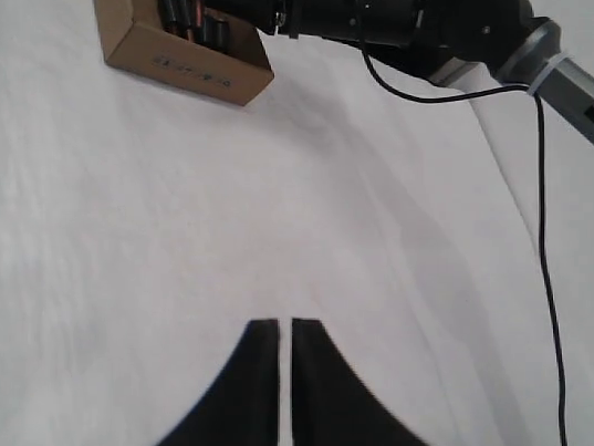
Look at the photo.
**What distance is the point at x=387, y=24 from the camera at?
(A) 418 mm
(B) 140 mm
(C) 81 mm
(D) 241 mm**
A

**Find the depth of the point at x=472, y=253.
(A) 716 mm
(B) 2464 mm
(C) 1328 mm**
A

**Work out whether the point at x=354, y=135 or the point at x=211, y=282 is the more distant one.
(A) the point at x=211, y=282
(B) the point at x=354, y=135**
B

**Give the depth of the point at x=95, y=1 relative to the camera.
(A) 326 mm
(B) 644 mm
(C) 458 mm
(D) 232 mm**
C

**What's the camera depth reading for the point at x=237, y=6?
(A) 385 mm
(B) 114 mm
(C) 62 mm
(D) 210 mm**
A

**How far does the point at x=470, y=310 lie from the point of view of this shot?
(A) 648 mm
(B) 1300 mm**
A

